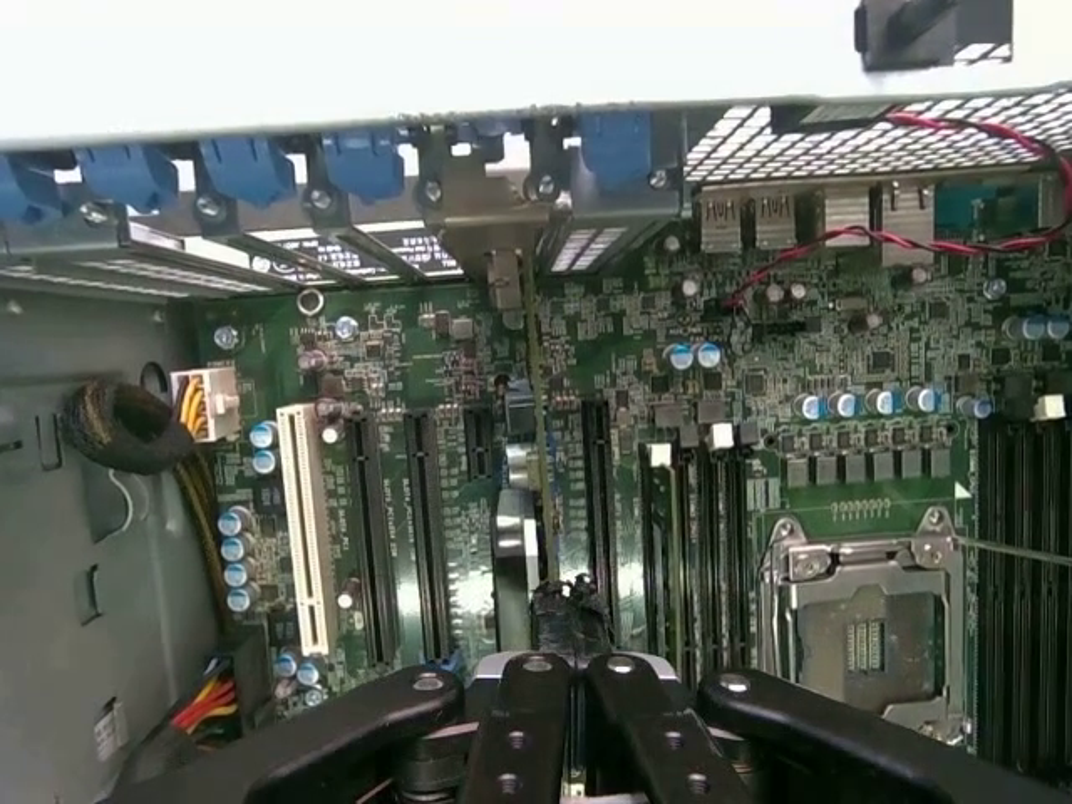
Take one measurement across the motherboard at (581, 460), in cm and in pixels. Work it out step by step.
Actual size ≈ 27.5 cm
Edge pixels: (214, 445), (979, 477)
Apparent size = √((979 − 214)² + (477 − 445)²) = 766 px
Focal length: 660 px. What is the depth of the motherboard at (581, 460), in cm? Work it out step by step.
Depth = focal length × actual size ÷ apparent size = 660 × 27.5 ÷ 766 = 23.7 cm
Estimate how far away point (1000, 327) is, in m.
0.234
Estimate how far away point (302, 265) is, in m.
0.173
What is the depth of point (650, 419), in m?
0.233
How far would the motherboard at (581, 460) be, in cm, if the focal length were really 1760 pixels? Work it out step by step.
Depth = focal length × actual size ÷ apparent size = 1760 × 27.5 ÷ 766 = 63.2 cm
